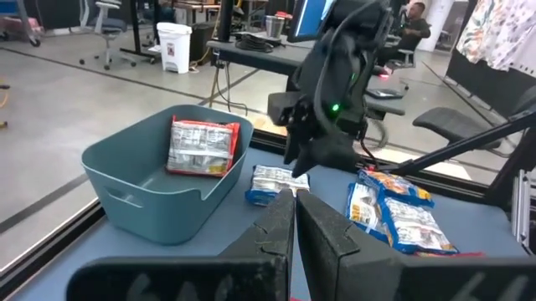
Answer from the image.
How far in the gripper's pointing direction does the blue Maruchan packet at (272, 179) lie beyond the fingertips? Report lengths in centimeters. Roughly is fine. about 39 centimeters
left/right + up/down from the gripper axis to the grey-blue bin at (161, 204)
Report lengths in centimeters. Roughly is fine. 15 centimeters left, then 12 centimeters down
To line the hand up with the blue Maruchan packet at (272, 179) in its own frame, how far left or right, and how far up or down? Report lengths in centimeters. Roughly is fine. 1 centimeter left and 18 centimeters down
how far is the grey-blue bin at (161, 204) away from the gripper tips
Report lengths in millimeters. about 284 millimeters
